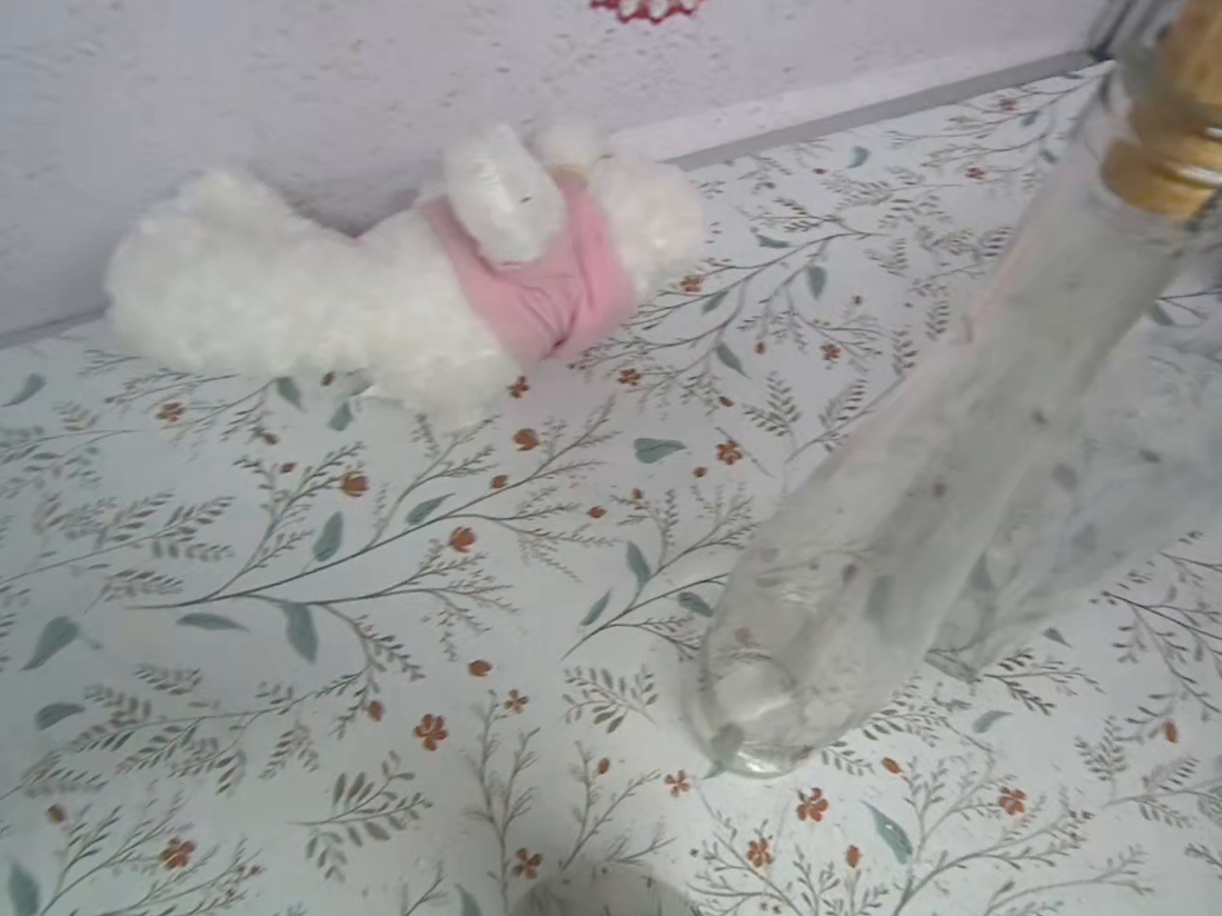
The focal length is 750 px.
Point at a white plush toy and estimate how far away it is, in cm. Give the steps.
Location: (529, 255)
Endpoints: (118, 332), (703, 240)
Apparent span = √((703 - 118)² + (332 - 240)²) = 592 px
Actual span ≈ 29.8 cm
Depth = focal length × actual span / apparent span = 750 × 29.8 / 592 = 37.8 cm
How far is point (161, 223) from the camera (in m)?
0.343
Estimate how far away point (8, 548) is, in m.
0.405
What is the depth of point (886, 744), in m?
0.386
